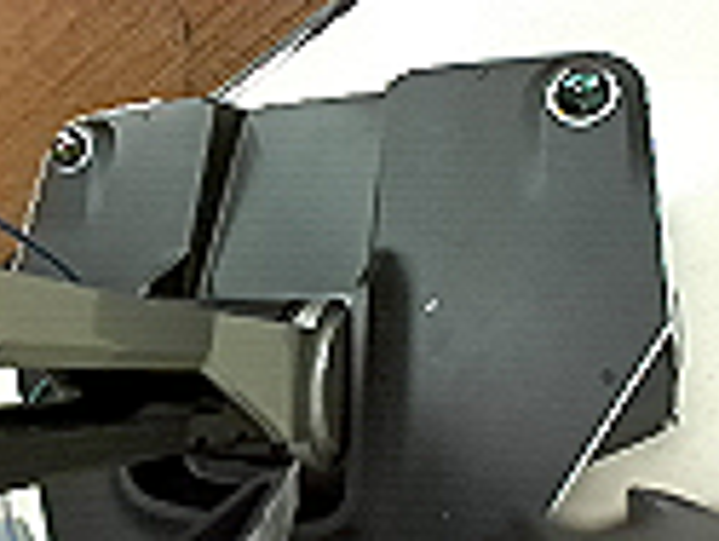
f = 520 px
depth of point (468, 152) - 17in
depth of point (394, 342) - 16in
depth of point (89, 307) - 9in
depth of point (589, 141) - 16in
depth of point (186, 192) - 21in
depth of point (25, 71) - 37in
